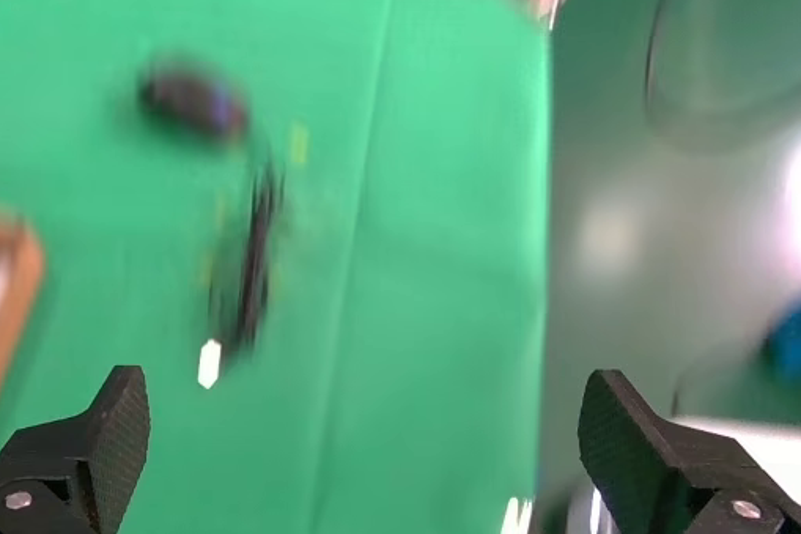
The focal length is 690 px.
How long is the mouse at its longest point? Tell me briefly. Best guess, 0.10 meters.
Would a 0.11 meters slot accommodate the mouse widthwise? Yes
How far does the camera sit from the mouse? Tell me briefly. Approximately 0.60 meters.
